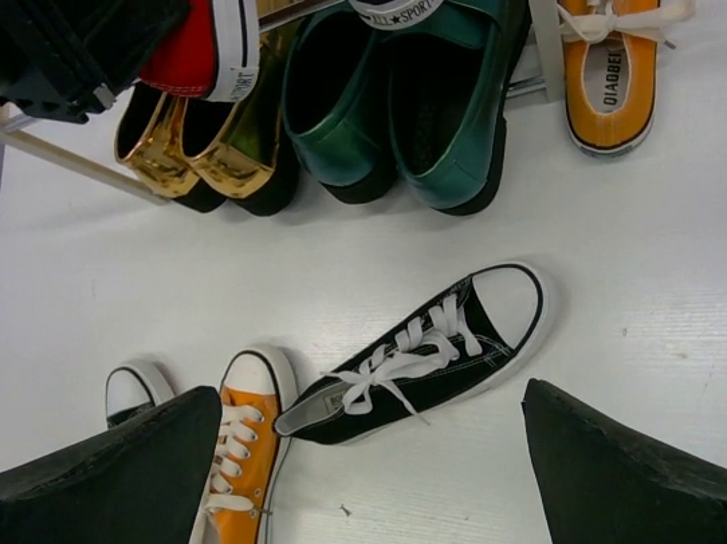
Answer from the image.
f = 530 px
1. With the black sneaker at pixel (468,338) as the goal, is the required motion of the red shoe to the left or to the right in the image?
right
2. What is the depth of the red shoe relative to the black sneaker, as seen from the camera: farther or closer?
closer
3. With the red shoe as the reference, is the black sneaker down or up on screen?
down
